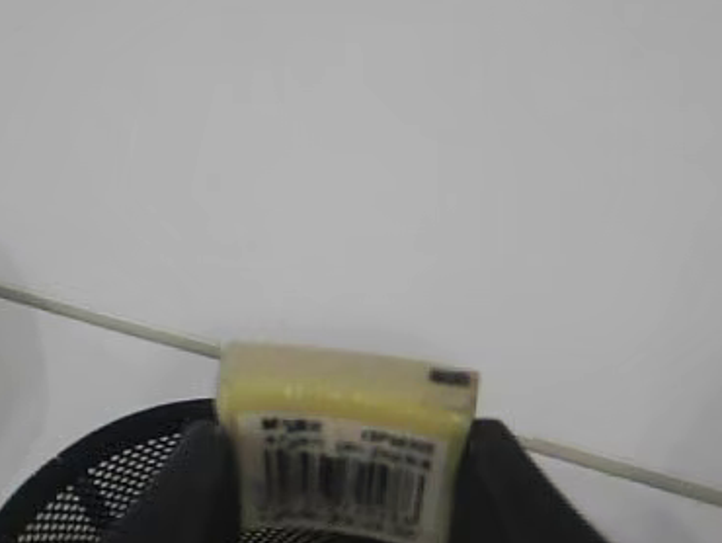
### Give the depth of the surface at <644, 186> relative to the camera.
a) 55.2 inches
b) 14.7 inches
c) 35.5 inches
d) 22.9 inches
b

### Looking at this photo, what's the depth of the surface at <348, 301>?
a) 13.6 inches
b) 6.3 inches
c) 62.5 inches
d) 29.1 inches
a

### Depth reading at the surface at <607, 108>?
a) 15.9 inches
b) 8.7 inches
c) 4.8 inches
d) 29.1 inches
a

### Which object has the greater depth, the surface at <625, 180> or the pale yellow eraser at <346, 438>?
a) the pale yellow eraser at <346, 438>
b) the surface at <625, 180>
b

